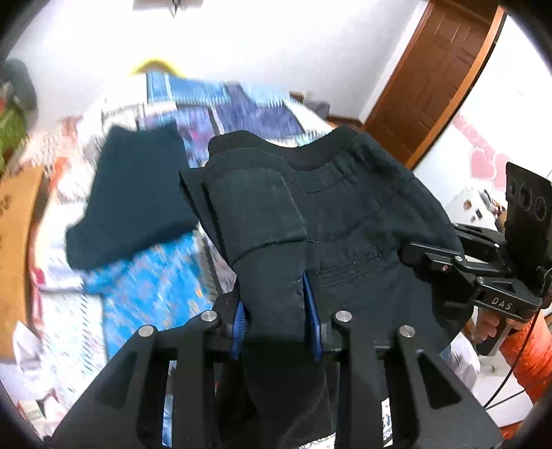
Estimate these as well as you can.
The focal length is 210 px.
**Looking at this photo, is the wooden door at [428, 79] or the black pants at [345, 214] farther from where the picture was taken?**
wooden door

**How far is the spot at [333, 71] from where the picture was taken? (in meters) Just the number.**
1.45

**For this photo, is the spot at [291, 79] or the spot at [217, 69] closer to the camera?**
spot at [217, 69]

**What's the distance to the spot at [437, 142] from the camera position? (in meters) Just the number.**
1.00

**How far is the spot at [398, 87] from where the picture was taken? (in meters) Just the number.**
1.55

**How far does the camera sit from the spot at [321, 48]? (in meters) Just the number.**
1.21

**How far is the black pants at [345, 214] from the wooden door at [428, 79]? (in meters) Just the number.**
2.17

